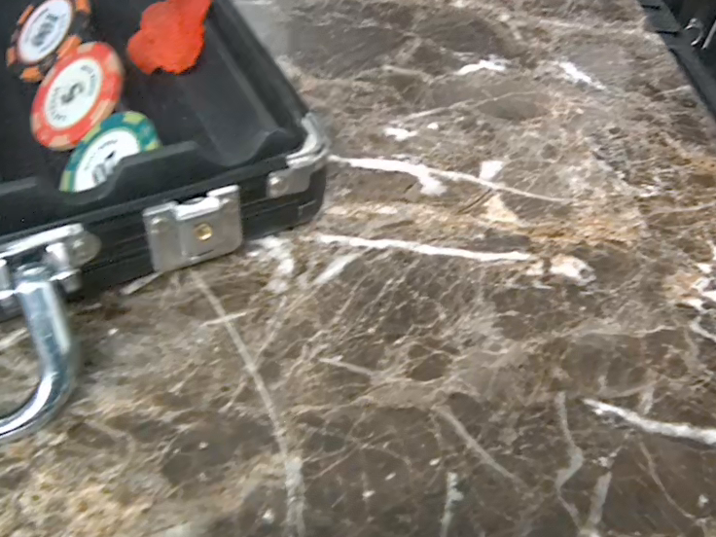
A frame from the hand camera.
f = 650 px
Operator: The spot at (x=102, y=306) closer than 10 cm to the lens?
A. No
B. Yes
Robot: A
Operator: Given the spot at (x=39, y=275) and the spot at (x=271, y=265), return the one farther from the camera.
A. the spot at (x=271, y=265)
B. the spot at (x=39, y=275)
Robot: A
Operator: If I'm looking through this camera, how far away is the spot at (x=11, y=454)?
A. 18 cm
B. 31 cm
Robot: A
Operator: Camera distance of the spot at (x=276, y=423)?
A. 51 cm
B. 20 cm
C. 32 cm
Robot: B
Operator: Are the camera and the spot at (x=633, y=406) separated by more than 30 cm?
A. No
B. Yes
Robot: A
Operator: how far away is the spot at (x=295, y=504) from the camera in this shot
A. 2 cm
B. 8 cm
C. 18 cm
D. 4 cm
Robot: C
